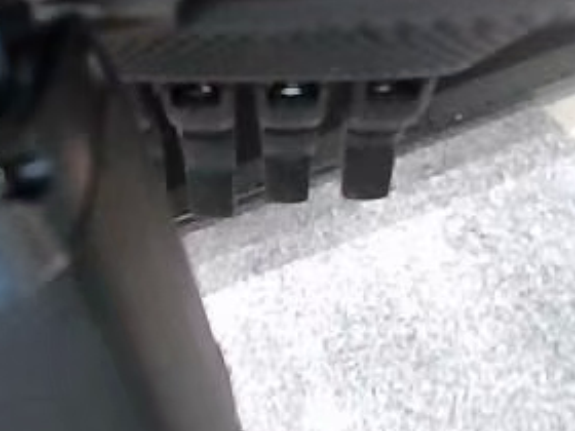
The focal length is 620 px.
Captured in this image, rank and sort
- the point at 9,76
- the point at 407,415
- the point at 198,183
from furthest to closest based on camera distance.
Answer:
the point at 407,415
the point at 198,183
the point at 9,76

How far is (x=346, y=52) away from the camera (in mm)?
76

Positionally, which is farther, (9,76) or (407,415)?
(407,415)

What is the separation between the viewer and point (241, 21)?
0.06 meters

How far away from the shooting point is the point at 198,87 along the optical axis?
0.12 metres

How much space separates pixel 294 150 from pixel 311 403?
409 mm

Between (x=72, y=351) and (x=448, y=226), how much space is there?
0.57 metres

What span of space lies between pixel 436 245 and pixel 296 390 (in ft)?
0.63

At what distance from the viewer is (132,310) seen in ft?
0.21

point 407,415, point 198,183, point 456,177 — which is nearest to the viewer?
point 198,183

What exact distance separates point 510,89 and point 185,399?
2.085 ft

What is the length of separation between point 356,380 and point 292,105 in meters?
0.43

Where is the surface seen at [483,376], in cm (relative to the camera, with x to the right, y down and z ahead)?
(16.2, 13.6, 53.0)

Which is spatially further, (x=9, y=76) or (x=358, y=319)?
(x=358, y=319)

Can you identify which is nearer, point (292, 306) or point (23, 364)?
point (23, 364)

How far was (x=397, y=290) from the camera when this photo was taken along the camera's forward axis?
1.868 ft

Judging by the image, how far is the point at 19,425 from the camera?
6.1 centimetres

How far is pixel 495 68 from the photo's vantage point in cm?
65.7

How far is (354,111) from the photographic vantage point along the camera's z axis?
5.19 inches

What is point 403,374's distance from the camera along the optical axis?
0.53 metres

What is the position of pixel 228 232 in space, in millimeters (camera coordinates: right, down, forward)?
(-60, 17, 599)

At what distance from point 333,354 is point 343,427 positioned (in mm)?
63

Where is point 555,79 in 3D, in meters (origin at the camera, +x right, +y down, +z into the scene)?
(0.259, -0.132, 0.646)
